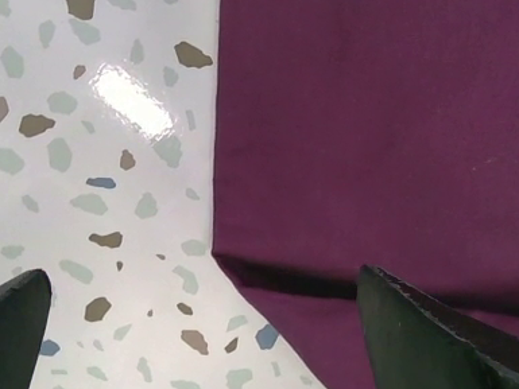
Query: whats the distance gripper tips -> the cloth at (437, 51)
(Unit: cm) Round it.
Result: 17
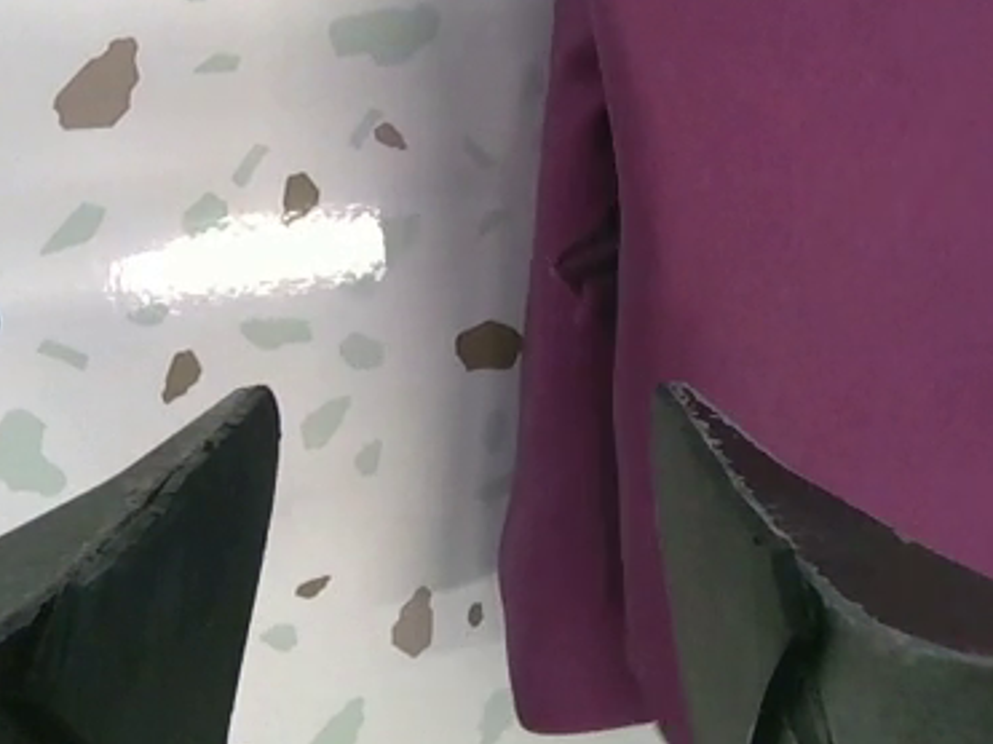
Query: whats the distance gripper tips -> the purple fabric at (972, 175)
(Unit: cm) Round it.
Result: 15
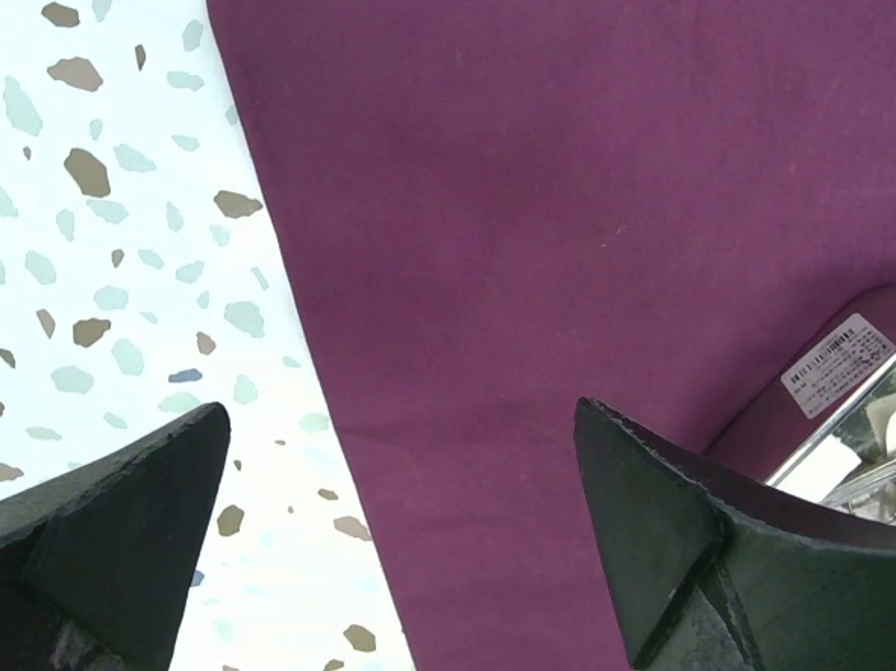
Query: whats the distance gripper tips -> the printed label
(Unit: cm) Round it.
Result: 19
